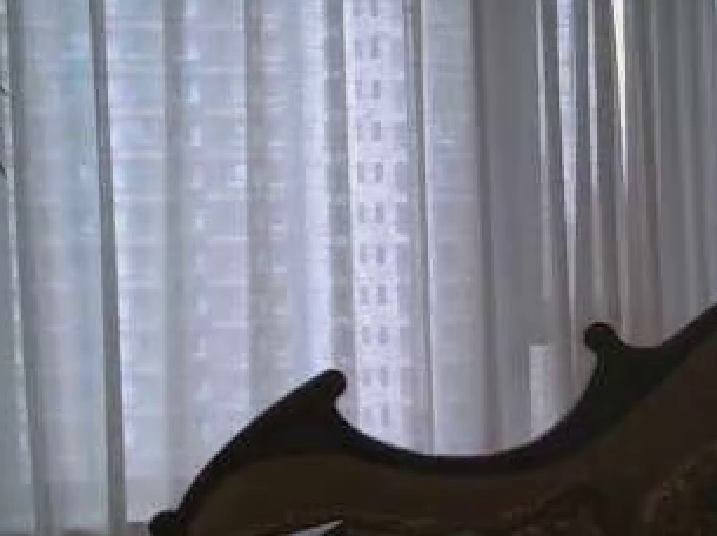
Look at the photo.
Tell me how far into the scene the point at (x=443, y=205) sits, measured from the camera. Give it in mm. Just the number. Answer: 2420
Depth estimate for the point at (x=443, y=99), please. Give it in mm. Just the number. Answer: 2429
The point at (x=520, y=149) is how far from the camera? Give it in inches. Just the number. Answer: 95.8
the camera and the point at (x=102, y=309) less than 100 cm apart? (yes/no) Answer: No
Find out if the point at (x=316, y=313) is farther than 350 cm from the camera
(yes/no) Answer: No
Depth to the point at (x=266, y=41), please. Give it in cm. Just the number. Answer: 241.3
